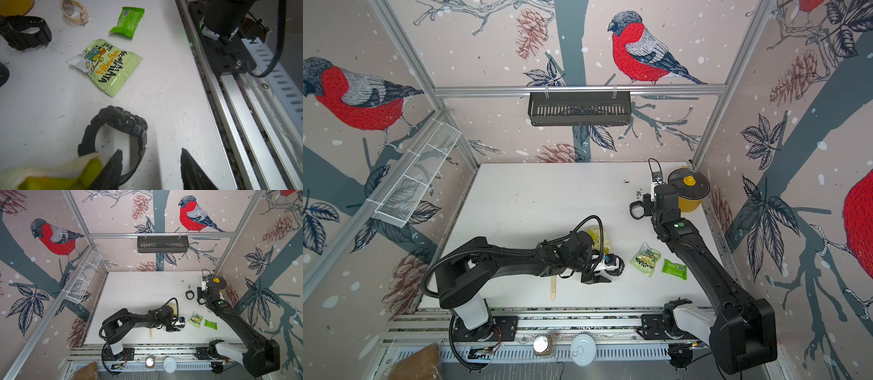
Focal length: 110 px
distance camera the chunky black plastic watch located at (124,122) Its depth is about 110mm.
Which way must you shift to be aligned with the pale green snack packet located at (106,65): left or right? Should be left.
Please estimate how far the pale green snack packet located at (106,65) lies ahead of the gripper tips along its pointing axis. 127mm from the fingertips.
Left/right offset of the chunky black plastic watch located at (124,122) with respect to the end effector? Around 27mm to the left.
